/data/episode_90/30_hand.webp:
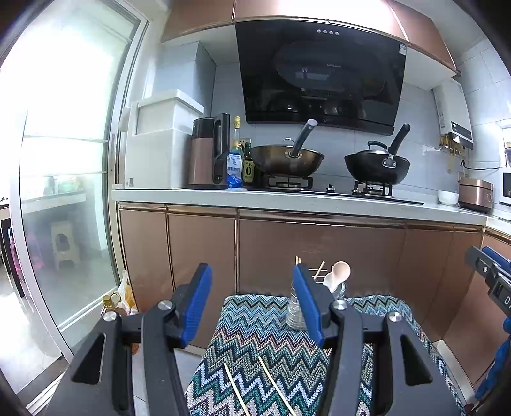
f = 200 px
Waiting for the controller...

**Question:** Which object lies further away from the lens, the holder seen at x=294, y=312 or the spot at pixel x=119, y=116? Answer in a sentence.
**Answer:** The spot at pixel x=119, y=116 is more distant.

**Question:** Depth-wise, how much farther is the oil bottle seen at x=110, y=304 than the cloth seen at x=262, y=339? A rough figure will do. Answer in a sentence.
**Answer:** The oil bottle seen at x=110, y=304 is farther by 8 in.

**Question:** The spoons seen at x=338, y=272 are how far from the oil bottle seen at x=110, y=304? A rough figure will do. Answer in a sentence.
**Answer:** My estimate is 36 in.

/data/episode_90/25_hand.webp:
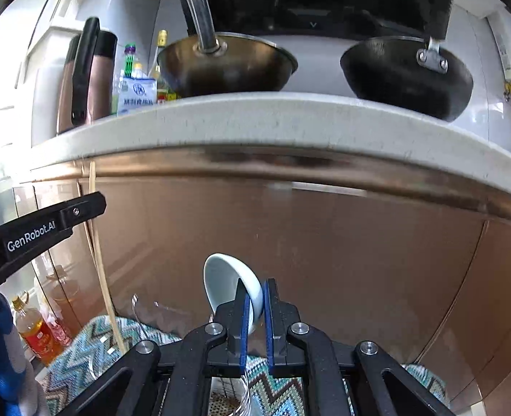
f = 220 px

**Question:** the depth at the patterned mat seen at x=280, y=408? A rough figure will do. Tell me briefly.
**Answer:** Roughly 8 in from the viewpoint.

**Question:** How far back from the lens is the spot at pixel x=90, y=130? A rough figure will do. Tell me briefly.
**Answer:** 9 in, roughly.

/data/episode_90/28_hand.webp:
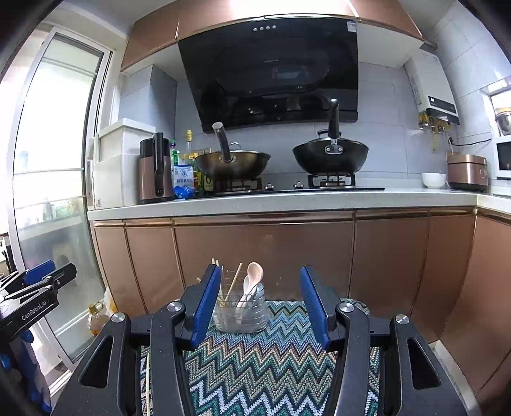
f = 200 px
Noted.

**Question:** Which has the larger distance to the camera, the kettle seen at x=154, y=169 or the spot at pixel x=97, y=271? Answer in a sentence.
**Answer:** The spot at pixel x=97, y=271, it's more distant.

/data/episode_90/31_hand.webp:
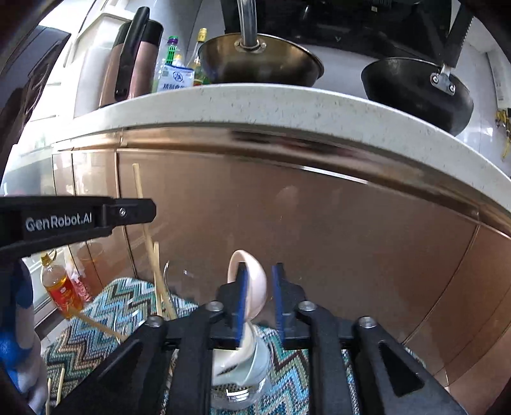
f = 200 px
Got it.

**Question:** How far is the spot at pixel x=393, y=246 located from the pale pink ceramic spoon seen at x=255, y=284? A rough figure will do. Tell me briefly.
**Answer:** Close to 7 in.

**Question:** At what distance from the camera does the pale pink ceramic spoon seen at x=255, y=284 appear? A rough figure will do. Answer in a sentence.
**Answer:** I'd say 4 in.

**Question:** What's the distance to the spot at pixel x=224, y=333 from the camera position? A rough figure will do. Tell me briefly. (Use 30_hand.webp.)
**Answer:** 17 in from the camera.

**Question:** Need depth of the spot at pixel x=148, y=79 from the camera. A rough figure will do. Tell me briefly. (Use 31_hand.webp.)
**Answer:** About 13 in.

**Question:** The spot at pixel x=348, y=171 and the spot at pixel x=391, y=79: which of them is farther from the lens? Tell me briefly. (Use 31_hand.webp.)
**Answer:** The spot at pixel x=391, y=79.

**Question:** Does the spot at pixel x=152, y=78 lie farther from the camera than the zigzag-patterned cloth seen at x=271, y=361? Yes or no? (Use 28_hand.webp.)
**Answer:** Yes.

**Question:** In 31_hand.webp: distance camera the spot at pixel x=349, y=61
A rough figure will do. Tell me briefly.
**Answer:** 21 in.

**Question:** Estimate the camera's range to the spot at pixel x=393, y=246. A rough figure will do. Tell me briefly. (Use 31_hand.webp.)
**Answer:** Somewhere near 7 in.

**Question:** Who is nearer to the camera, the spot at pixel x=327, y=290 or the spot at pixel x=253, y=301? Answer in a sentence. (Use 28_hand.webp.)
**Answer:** That would be the spot at pixel x=327, y=290.

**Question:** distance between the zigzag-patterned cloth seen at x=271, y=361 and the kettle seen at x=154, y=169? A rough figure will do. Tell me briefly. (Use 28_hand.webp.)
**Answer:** Straight line: 28 in.

